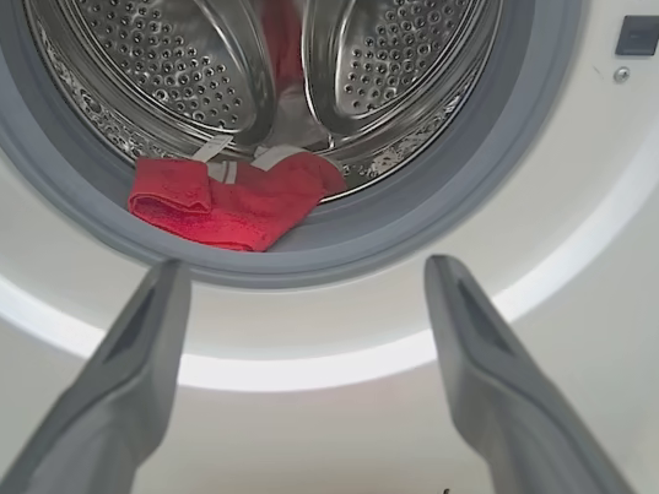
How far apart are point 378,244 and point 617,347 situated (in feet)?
0.624

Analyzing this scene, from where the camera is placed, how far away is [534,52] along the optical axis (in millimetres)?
299

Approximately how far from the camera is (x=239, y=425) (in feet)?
1.506

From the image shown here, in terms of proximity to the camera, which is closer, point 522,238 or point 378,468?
point 522,238

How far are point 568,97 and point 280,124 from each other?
411 millimetres

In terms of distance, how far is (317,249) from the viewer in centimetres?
37.0

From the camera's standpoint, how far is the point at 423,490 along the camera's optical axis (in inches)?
21.17

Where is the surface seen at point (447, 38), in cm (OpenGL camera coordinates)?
(12.3, 21.8, -61.9)

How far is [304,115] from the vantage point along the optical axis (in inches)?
26.56

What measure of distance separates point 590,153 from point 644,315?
14.0 cm

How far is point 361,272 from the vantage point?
379 millimetres

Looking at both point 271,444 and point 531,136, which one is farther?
point 271,444

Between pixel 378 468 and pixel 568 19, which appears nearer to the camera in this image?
pixel 568 19

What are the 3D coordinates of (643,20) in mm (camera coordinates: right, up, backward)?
(152, 110, -289)

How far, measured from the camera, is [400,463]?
0.510 meters

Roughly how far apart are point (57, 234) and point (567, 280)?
0.313 meters

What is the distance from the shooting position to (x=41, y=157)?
1.074 ft

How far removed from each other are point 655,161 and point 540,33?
10.1cm

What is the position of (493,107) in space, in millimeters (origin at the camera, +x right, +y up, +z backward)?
(89, 76, -327)

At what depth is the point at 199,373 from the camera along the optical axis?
409mm

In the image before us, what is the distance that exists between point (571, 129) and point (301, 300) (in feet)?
0.616
